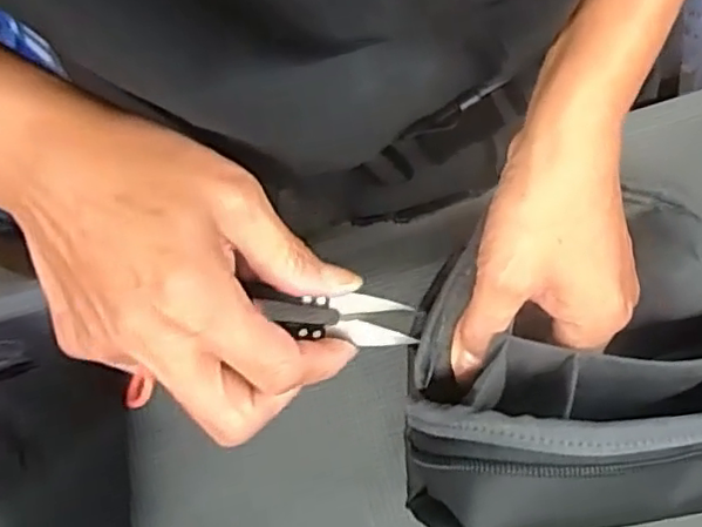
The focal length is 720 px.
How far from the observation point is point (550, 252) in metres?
0.241

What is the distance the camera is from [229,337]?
23.4cm

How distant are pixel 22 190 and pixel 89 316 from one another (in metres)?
0.044

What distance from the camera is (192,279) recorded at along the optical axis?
230mm

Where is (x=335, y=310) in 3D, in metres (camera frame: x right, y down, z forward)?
(-0.004, 0.018, 0.277)

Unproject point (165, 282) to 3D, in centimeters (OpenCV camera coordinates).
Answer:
(-5.2, 0.6, 23.0)

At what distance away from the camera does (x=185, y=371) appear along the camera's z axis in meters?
0.243

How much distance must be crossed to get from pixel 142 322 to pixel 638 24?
188 mm

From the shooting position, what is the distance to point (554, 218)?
24.0 cm

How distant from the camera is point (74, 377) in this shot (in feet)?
1.231

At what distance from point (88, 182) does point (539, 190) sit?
5.59 inches

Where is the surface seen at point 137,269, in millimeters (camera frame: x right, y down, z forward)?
(-61, 2, 235)

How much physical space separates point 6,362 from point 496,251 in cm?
24.1

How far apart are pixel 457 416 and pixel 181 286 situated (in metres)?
0.096

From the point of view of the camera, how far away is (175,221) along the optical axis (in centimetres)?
23.3

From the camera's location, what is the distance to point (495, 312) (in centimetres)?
25.4

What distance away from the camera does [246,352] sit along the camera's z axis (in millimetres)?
236
